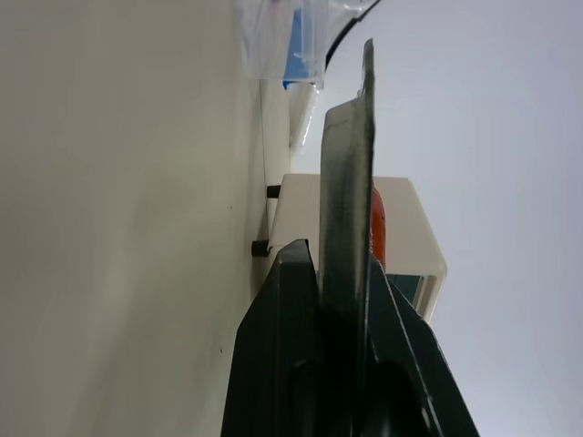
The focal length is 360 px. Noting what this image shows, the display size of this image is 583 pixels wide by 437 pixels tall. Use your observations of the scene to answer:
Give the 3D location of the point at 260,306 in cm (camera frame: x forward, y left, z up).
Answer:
(6.8, 0.6, -1.7)

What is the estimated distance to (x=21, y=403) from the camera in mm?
68

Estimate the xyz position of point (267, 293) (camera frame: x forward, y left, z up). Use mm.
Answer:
(70, 5, -14)

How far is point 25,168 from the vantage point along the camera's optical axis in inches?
2.59

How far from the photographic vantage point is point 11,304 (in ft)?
0.210

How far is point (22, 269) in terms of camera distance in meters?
0.066

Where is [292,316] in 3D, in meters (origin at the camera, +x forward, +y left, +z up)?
(0.064, 0.000, -0.017)

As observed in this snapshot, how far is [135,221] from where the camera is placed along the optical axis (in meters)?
0.095

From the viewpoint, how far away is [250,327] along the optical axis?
0.213ft

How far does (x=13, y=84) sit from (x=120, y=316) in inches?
2.23

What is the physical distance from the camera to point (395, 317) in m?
0.064

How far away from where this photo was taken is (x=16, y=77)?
63 mm

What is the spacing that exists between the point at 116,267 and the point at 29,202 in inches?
1.08

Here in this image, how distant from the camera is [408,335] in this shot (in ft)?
0.204
